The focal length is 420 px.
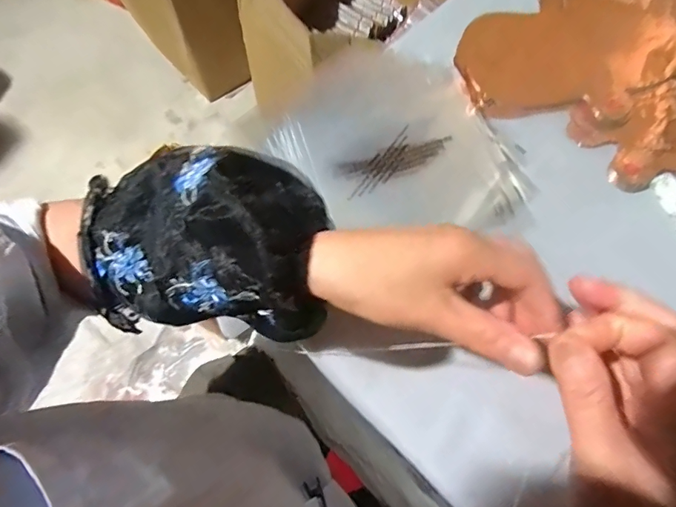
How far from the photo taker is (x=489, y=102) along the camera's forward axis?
1.607ft

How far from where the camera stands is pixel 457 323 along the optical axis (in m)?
0.211

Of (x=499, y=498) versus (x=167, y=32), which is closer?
(x=499, y=498)

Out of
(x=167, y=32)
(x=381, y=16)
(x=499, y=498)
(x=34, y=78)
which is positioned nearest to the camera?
(x=499, y=498)

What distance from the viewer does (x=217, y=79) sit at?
1.372 metres

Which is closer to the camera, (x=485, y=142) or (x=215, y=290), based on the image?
(x=215, y=290)

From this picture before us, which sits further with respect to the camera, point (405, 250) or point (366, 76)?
point (366, 76)

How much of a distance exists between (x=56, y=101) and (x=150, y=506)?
5.088 feet

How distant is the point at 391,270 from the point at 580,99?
407mm

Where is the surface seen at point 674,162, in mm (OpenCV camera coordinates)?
(357, -96, 449)

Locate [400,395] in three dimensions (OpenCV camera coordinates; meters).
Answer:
(0.055, 0.125, 0.373)

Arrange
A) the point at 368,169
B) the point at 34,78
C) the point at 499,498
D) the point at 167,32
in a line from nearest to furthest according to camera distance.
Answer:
the point at 499,498 < the point at 368,169 < the point at 167,32 < the point at 34,78

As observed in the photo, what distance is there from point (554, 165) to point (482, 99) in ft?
0.366

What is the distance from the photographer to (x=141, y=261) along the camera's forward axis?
9.97 inches

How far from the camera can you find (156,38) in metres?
1.258

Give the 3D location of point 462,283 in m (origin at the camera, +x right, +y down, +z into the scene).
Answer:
(0.065, 0.016, 0.219)

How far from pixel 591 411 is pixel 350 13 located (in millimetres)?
1122

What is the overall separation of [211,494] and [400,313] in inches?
6.60

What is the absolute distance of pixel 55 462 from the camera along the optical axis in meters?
0.200

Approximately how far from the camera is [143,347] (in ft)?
3.407

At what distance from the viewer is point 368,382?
382 millimetres

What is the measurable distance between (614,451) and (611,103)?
0.437 metres

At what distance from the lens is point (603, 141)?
467mm
